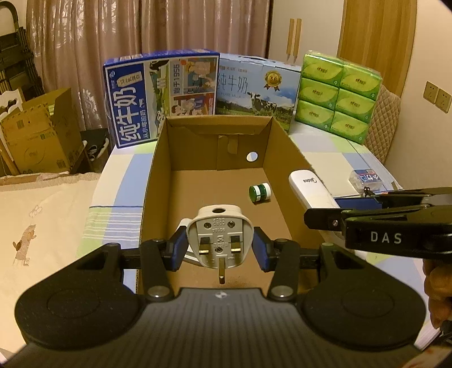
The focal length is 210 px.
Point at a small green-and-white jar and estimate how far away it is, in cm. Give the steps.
Pixel: (259, 192)
Endpoints: (249, 196), (271, 190)
Apparent span = sqrt((271 - 249)**2 + (196 - 190)**2) = 23 px
True span ~ 4.2 cm
Depth = focal length * true span / apparent span = 210 * 4.2 / 23 = 38.3 cm
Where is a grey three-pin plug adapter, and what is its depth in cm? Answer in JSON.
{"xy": [217, 236], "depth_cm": 13.4}
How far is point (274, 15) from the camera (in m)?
1.069
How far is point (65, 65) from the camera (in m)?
1.091
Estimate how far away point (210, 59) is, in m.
0.456
